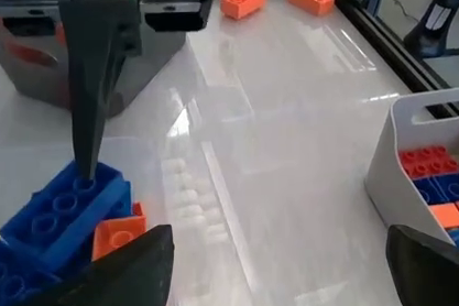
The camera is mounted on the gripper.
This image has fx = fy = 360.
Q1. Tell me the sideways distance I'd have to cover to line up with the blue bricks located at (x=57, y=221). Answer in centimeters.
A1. left 11.5 cm

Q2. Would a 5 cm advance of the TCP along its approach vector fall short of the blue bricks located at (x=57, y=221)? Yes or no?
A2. yes

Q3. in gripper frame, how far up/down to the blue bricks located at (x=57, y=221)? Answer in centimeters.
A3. down 3.3 cm

